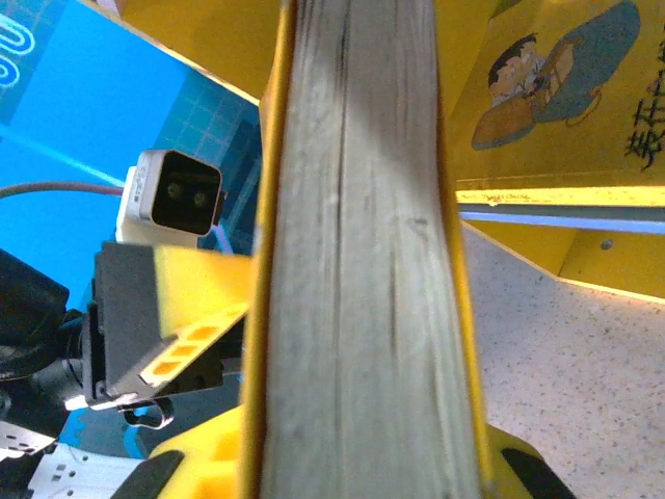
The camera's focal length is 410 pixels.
Q: Compute the norm of the vector from the surface at (251, 115) to the surface at (570, 248).
A: 56 cm
Q: Could you tell me how far apart the surface at (135, 273) and the surface at (49, 347) really are?
A: 13 cm
Q: How far back is the surface at (135, 52) relative to the surface at (135, 273), as seen by the camera?
A: 50 cm
Q: Quick one: depth of the surface at (587, 295)?
A: 34 cm
Q: the depth at the surface at (314, 52)?
A: 6 cm
